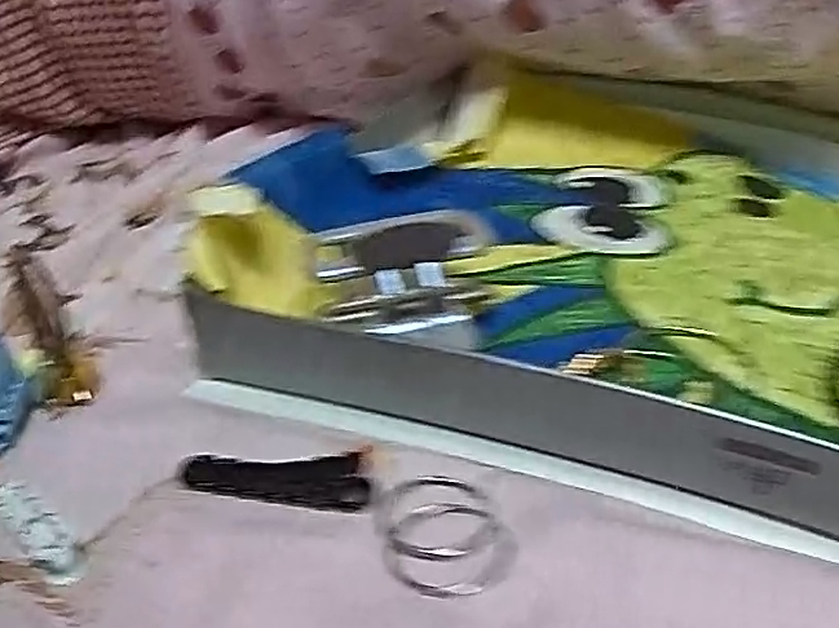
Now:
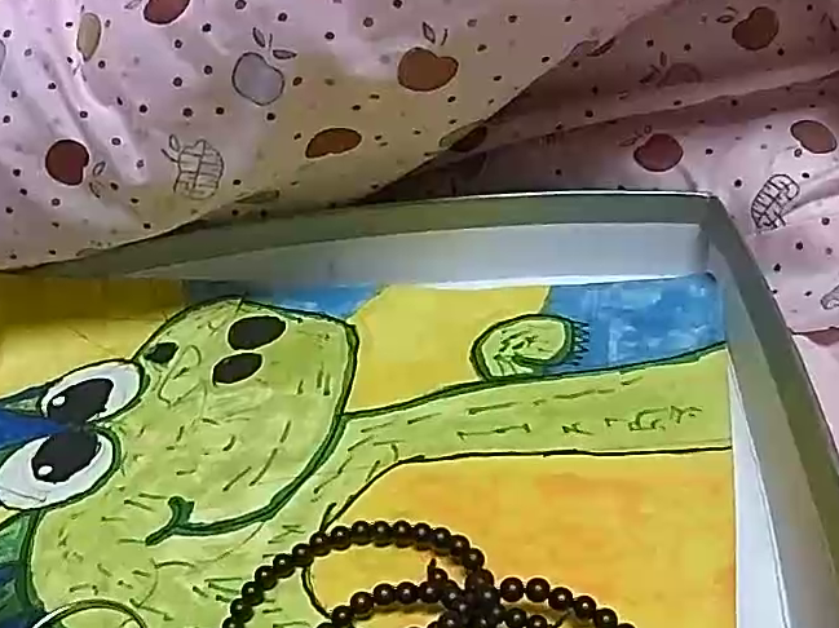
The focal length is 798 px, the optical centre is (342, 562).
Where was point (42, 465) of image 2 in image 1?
[594, 224]
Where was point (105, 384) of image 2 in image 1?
[622, 184]
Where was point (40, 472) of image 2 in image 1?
[594, 229]
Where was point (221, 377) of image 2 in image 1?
[745, 210]
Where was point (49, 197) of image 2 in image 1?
[638, 14]
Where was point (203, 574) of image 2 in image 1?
[787, 337]
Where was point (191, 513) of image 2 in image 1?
[764, 294]
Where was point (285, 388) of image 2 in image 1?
[806, 234]
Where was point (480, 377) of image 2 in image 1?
out of view
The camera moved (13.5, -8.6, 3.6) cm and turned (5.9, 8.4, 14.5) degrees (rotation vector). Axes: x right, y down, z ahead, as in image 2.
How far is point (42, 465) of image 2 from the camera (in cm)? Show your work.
Same point in image 1: (594, 224)
Lens distortion: too large to triangulate
Depth ≈ 28.2 cm
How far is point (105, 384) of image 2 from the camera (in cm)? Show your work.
Same point in image 1: (622, 184)
Lens distortion: too large to triangulate
Depth ≈ 31.1 cm
